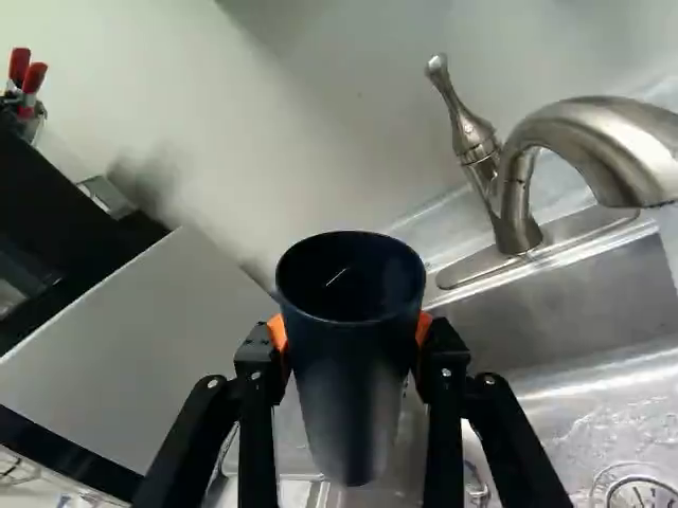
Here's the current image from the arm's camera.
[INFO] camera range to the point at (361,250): 16 centimeters
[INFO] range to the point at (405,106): 38 centimeters
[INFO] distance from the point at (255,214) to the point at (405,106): 35 centimeters
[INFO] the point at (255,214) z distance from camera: 54 centimeters
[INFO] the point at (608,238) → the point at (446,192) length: 22 centimeters
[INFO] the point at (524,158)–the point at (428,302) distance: 24 centimeters
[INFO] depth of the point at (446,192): 44 centimeters
